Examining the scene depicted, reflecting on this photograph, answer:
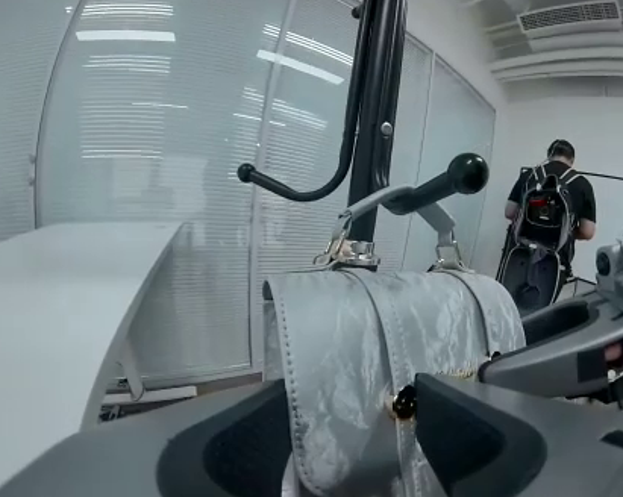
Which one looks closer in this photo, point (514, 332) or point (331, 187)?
point (514, 332)

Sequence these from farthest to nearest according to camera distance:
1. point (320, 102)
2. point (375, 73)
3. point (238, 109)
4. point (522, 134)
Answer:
1. point (522, 134)
2. point (320, 102)
3. point (238, 109)
4. point (375, 73)

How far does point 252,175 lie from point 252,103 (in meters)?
1.008

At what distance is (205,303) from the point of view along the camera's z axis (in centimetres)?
113.8

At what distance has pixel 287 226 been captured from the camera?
1.226 metres

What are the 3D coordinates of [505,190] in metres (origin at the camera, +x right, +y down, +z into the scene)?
(2.212, -0.737, 2.049)

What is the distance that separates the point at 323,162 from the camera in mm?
1231

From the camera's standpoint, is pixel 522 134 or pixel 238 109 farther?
pixel 522 134

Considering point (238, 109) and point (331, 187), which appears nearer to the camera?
point (331, 187)

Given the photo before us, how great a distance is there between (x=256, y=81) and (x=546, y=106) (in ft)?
8.873

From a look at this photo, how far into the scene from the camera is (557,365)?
6.5 centimetres

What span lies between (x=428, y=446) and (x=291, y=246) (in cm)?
121.0

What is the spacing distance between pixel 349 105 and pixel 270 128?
1.009 meters

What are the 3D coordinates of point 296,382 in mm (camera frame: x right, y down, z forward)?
(-7, 51, 80)

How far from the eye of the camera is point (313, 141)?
117.9cm

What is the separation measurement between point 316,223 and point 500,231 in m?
2.387

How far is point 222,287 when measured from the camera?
1.158 meters

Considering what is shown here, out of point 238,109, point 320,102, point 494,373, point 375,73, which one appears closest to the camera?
point 494,373

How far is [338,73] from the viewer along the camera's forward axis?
3.697 feet

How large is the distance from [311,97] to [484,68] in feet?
6.420

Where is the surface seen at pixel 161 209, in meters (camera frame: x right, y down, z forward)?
(-0.671, -0.176, 0.966)

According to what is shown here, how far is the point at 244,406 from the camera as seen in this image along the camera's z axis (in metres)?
0.063

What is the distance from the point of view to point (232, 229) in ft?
3.675
